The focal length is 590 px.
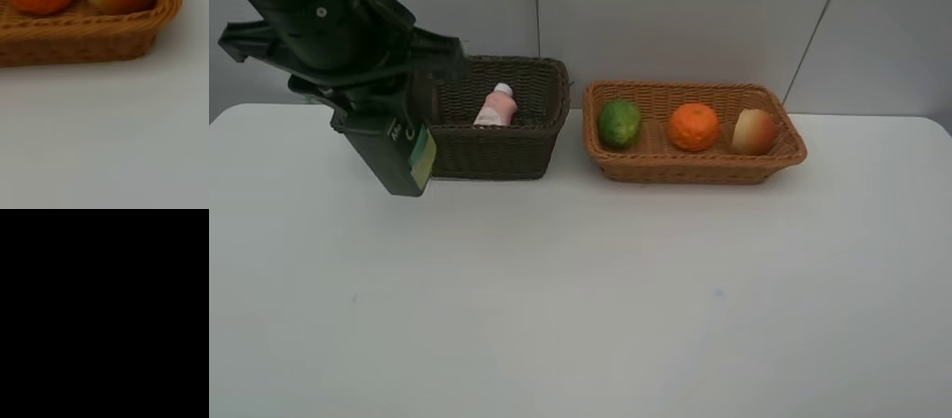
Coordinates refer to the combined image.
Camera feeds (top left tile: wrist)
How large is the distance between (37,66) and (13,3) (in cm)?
6.6

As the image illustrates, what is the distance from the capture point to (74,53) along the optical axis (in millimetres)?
536

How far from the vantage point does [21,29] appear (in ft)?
1.62

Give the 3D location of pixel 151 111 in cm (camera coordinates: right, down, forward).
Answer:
(4.0, 0.6, 50.5)

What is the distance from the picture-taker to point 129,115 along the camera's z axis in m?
0.51

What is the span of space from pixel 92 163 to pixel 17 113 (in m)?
0.09

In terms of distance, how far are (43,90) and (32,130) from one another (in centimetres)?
4.7

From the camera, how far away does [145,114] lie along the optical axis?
504mm

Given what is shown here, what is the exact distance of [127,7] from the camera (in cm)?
54.2

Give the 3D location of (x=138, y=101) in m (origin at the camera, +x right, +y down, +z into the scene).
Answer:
(0.029, -0.002, 0.515)

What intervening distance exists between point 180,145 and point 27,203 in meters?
0.13

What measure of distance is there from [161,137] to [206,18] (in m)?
0.16

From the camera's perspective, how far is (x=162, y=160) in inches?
18.39

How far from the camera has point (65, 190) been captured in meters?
0.46

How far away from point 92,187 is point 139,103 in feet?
0.30

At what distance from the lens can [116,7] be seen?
1.776 feet

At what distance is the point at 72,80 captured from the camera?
0.55m

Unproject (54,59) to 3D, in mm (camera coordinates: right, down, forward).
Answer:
(-45, -41, 547)
